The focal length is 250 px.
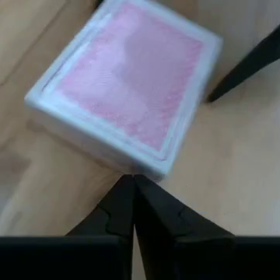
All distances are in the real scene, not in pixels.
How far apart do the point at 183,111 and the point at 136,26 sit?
0.166 feet

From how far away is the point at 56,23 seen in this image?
14.0cm

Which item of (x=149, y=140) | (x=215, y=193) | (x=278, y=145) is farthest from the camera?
(x=278, y=145)

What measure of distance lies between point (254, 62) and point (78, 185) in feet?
0.358

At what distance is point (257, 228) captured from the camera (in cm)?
12.7

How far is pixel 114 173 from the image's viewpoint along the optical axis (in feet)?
0.378

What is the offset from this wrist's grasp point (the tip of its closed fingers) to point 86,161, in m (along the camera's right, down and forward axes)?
(-0.023, -0.010, 0.003)

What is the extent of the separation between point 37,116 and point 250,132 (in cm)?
11.6

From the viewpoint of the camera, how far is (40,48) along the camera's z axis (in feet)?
0.428

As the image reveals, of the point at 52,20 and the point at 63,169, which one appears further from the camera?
the point at 52,20

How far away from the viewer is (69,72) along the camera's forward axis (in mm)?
106

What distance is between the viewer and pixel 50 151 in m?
0.110

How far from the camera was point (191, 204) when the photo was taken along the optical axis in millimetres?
121

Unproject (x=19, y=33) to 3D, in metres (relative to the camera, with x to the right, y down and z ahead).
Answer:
(-0.065, -0.058, 0.130)

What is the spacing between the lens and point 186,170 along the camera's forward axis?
127 millimetres

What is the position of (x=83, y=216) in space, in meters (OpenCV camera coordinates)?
(-0.024, 0.032, 0.103)

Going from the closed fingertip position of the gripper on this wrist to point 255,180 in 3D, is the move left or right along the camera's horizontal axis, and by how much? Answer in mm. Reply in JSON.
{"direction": "right", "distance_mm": 62}

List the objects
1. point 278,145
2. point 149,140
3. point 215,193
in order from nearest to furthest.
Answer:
point 149,140 < point 215,193 < point 278,145

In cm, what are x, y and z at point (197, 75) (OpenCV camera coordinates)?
(2.8, -3.2, 12.8)

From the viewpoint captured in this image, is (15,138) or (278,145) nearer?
(15,138)

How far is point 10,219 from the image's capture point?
0.094 metres

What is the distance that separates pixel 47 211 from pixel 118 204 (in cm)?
4.2

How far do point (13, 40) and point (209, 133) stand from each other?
11.6 centimetres

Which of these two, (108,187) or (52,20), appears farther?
(52,20)

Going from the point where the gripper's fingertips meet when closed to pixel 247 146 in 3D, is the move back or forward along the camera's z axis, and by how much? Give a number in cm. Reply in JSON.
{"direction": "forward", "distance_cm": 3.6}

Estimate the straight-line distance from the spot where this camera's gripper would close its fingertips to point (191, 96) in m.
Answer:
0.050

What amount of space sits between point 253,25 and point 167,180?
14.4 centimetres
